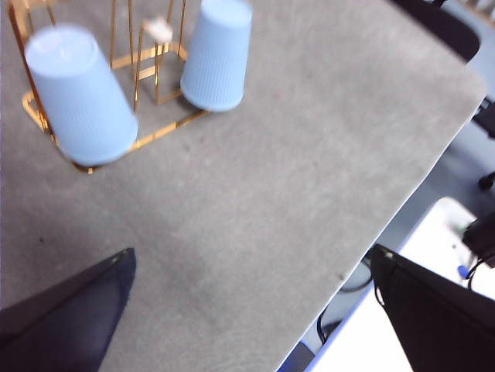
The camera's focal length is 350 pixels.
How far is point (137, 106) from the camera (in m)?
0.477
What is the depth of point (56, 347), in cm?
8.7
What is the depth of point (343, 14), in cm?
74.9
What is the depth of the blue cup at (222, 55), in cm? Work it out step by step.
True size ≈ 6.9 cm
Edges: (188, 51), (247, 58)
Size in pixels = √((247 − 188)² + (58 − 51)²) = 59 px
Distance = focal length × true size ÷ size in pixels = 350 × 6.9 ÷ 59 = 40.9 cm
